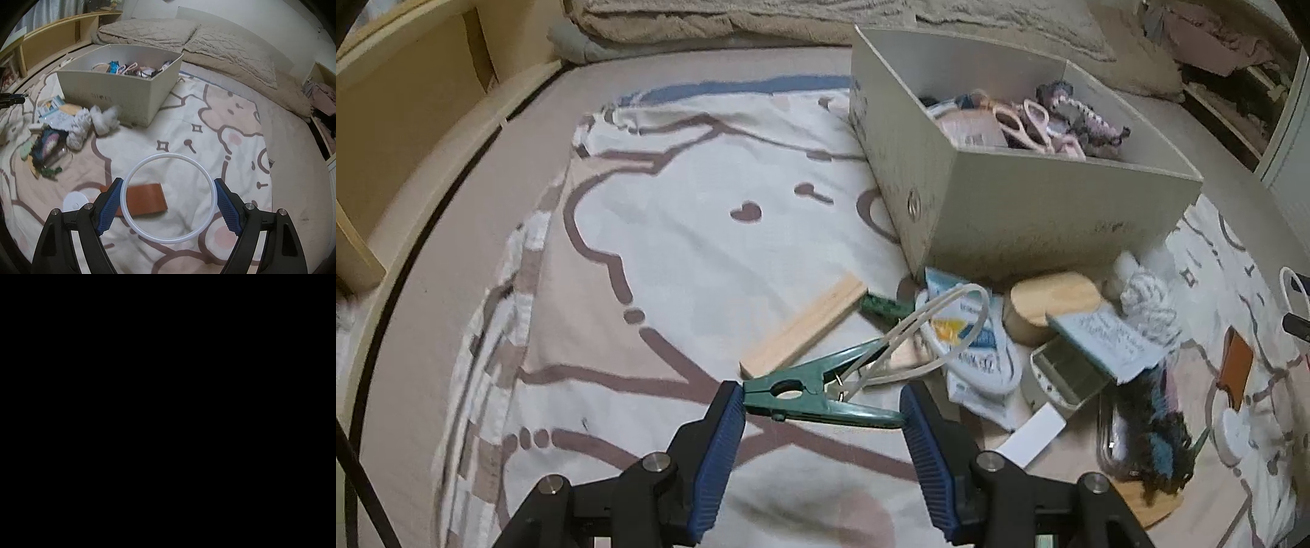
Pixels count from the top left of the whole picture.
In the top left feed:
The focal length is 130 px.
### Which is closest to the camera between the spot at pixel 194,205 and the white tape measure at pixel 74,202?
The white tape measure at pixel 74,202 is in front.

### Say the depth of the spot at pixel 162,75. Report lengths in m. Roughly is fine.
The camera is 0.23 metres from the spot at pixel 162,75.

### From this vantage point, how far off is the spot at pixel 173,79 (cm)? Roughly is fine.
Around 35 centimetres.

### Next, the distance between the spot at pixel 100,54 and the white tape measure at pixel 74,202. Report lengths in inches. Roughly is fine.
Estimated: 19 inches.

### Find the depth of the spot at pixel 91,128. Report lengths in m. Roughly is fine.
It's about 0.25 metres away.

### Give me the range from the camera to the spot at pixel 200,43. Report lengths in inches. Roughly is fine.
I'd say 24 inches.

